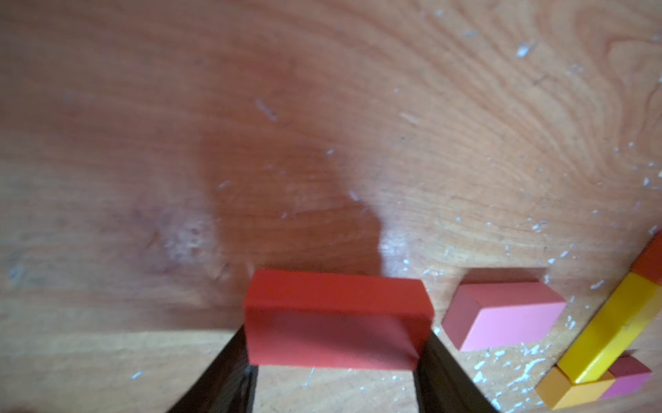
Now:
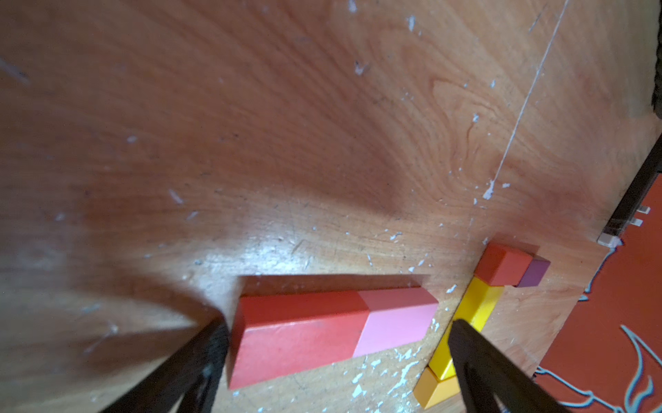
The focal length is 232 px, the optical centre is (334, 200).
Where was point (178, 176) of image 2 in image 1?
[357, 179]
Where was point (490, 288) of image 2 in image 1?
[655, 287]
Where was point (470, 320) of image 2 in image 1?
[623, 321]
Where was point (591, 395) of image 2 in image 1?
out of view
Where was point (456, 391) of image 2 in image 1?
[595, 399]
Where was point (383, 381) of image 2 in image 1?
[504, 372]
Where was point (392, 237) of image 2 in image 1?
[535, 227]
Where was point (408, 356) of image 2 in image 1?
[534, 352]
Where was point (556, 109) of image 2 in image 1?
out of view
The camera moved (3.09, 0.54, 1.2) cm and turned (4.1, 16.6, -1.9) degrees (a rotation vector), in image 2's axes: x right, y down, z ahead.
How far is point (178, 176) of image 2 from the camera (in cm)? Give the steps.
In image 1: (357, 179)
Lens distortion: small
With the camera's turn undone = (357, 179) rotated by (-4.1, -16.6, 1.9) degrees = (290, 195)
Parallax in x = 290 - 178 = 112 px
Pixels from centre = 290 - 334 = -44 px
Depth = (focal length · move right - pixels from centre · move ahead) / parallax = (232 · 3.09 - (-44) · 1.2) / 112 = (716.88 - (-52.8)) / 112 = 769.68 / 112 = 6.9 cm
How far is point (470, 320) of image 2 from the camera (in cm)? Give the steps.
In image 1: (623, 321)
Lens distortion: small, but non-square pixels can throw off triangulation
Estimated depth ≈ 19.0 cm
